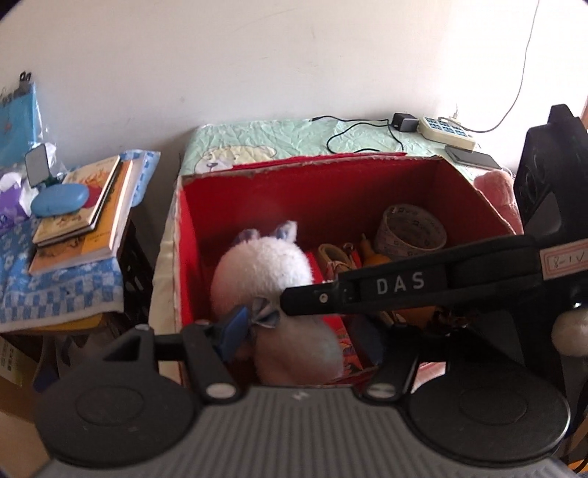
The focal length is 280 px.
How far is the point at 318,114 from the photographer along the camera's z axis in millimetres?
629

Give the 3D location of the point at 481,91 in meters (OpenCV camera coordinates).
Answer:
(0.565, -0.485, 0.626)

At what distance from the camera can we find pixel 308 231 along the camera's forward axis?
1.000 ft

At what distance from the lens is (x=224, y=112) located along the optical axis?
22.59 inches

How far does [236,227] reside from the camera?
274 millimetres

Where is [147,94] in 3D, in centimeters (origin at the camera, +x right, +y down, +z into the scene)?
(-35.6, -34.2, 48.2)

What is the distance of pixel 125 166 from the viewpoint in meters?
0.45

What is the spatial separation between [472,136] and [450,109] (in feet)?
0.41

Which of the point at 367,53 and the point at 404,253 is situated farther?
the point at 367,53

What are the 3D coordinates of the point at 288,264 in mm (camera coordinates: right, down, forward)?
(-10, 13, 181)

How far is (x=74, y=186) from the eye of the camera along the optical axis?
0.33 meters

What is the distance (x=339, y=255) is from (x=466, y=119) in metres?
0.76

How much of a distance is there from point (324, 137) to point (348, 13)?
31.3 cm

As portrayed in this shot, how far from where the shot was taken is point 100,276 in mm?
295

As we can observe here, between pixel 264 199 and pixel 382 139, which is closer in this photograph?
pixel 264 199

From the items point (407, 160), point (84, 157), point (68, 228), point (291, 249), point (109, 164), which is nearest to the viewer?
point (291, 249)

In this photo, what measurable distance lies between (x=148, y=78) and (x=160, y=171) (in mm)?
256

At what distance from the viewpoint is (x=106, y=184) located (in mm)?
382

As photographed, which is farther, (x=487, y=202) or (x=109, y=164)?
(x=109, y=164)

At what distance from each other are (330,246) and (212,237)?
0.13m

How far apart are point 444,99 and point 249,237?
0.74 metres

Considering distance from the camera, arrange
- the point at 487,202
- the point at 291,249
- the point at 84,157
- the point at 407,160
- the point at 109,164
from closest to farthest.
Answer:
1. the point at 291,249
2. the point at 487,202
3. the point at 407,160
4. the point at 109,164
5. the point at 84,157

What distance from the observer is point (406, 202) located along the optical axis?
0.33 m
